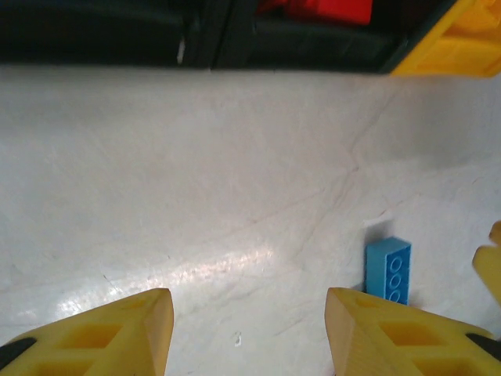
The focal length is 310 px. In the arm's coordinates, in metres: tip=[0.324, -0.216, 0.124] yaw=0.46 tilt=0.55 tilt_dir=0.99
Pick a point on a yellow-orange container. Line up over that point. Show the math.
Yellow-orange container: pixel (462, 45)
Going straight down, the gripper lands at: (165, 221)
Offset right in the image ≈ 0.185 m
Offset up in the image ≈ 0.106 m
Image right, in the arm's axes = (cos(yaw), sin(yaw)) = (cos(0.46), sin(0.46)) = (0.896, 0.444)
Image up, in the arm's axes = (-sin(yaw), cos(yaw)) = (-0.444, 0.896)
Move = offset right · image right + offset up · image up = 0.185 · (0.896, 0.444) + 0.106 · (-0.444, 0.896) = (0.119, 0.177) m
Target = tip + move = (0.324, -0.216) + (0.119, 0.177) = (0.443, -0.039) m
Length of the move = √(0.119² + 0.177²) = 0.213 m
Lined up before the move (within 0.02 m)? 0.213 ≥ 0.02, so no
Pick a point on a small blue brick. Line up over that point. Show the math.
Small blue brick: pixel (388, 254)
Going straight down, the gripper lands at: (165, 221)
Offset right in the image ≈ 0.175 m
Offset up in the image ≈ -0.050 m
Image right, in the arm's axes = (cos(yaw), sin(yaw)) = (cos(0.46), sin(0.46)) = (0.896, 0.444)
Image up, in the arm's axes = (-sin(yaw), cos(yaw)) = (-0.444, 0.896)
Move = offset right · image right + offset up · image up = 0.175 · (0.896, 0.444) + (-0.050) · (-0.444, 0.896) = (0.179, 0.033) m
Target = tip + move = (0.324, -0.216) + (0.179, 0.033) = (0.503, -0.183) m
Length of the move = √(0.179² + 0.033²) = 0.182 m
Lined up before the move (within 0.02 m)? 0.182 ≥ 0.02, so no
